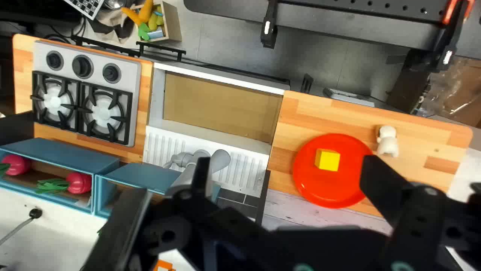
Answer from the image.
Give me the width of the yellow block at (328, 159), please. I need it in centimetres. 5.3 centimeters.
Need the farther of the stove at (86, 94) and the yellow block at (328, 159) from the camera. The stove.
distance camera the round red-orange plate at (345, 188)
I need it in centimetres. 65.8 centimeters.
